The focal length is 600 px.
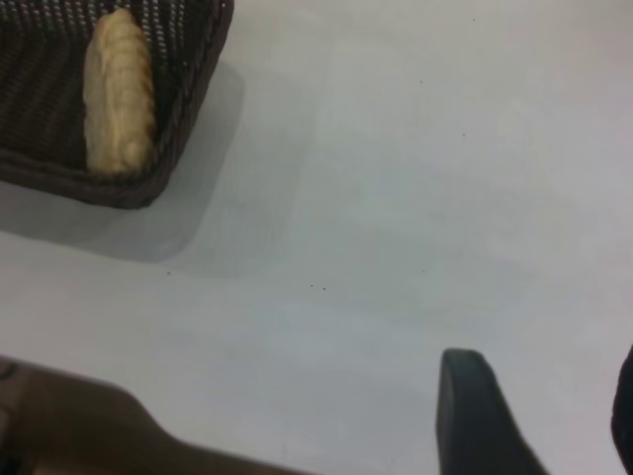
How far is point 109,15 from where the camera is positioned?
17.77 inches

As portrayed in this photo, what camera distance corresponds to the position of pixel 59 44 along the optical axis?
1.659 ft

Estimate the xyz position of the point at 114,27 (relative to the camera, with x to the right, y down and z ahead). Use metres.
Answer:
(-0.144, -0.157, 0.444)

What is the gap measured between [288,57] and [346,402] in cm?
30.7

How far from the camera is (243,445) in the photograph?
395 mm

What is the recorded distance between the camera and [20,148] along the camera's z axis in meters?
0.46

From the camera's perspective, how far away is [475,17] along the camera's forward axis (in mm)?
583

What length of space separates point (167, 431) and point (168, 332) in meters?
0.07

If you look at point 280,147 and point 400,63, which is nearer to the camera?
point 280,147

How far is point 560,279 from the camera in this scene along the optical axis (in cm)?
46.7

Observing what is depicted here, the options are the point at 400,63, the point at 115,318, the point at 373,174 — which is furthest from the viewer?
the point at 400,63

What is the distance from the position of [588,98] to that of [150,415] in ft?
1.50

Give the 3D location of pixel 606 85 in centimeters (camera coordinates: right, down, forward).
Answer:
(27.1, -14.4, 55.8)

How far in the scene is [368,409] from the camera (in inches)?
16.22

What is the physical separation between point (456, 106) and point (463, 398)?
0.47 meters

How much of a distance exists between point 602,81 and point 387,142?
0.721 ft

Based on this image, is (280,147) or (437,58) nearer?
(280,147)

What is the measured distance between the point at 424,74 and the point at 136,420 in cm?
37.6

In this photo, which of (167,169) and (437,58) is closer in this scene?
(167,169)

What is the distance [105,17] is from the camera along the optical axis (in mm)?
451

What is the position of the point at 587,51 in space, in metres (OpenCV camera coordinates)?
(0.261, -0.181, 0.575)

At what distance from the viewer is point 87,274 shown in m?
0.44

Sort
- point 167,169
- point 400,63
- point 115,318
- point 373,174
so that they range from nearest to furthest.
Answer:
point 167,169 < point 115,318 < point 373,174 < point 400,63
